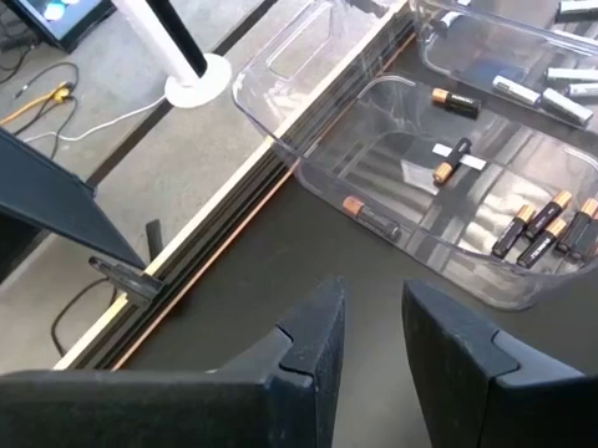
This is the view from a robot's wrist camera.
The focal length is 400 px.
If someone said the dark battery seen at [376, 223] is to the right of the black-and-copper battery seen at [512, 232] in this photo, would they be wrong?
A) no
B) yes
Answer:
B
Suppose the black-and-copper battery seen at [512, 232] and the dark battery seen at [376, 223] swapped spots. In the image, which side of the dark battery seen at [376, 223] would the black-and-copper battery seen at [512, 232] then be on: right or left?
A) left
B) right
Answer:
A
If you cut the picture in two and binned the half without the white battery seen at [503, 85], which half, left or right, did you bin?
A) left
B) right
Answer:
A
